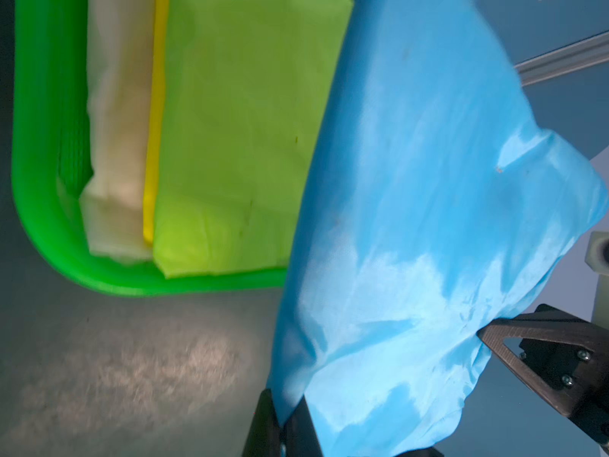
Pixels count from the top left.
Relative to the camera, the point at (219, 106) sits at a depth of 7 in.
The point at (330, 441) appears at a camera distance of 5 in.
In the real scene, the point at (235, 238) and the point at (374, 395) are separated by 5 in, point to point.
